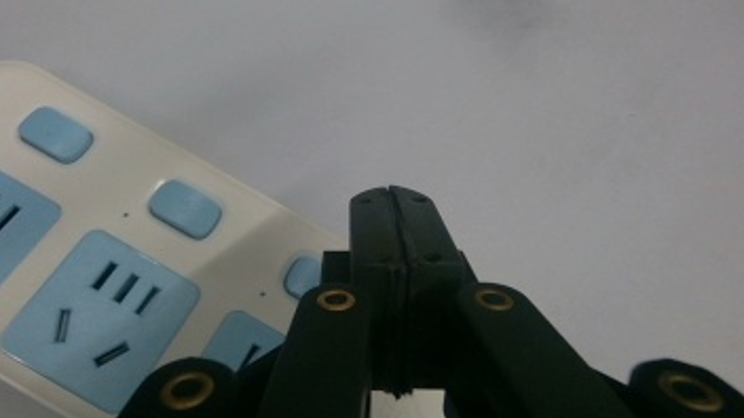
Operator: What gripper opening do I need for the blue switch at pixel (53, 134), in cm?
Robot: 1.2 centimeters
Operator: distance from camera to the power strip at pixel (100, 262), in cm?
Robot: 11.6 centimeters
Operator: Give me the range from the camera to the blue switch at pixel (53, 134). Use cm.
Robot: 12.5 centimeters
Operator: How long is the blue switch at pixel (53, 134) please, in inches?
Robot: 0.7 inches
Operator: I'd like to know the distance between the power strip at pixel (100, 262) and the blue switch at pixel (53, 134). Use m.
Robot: 0.040 meters
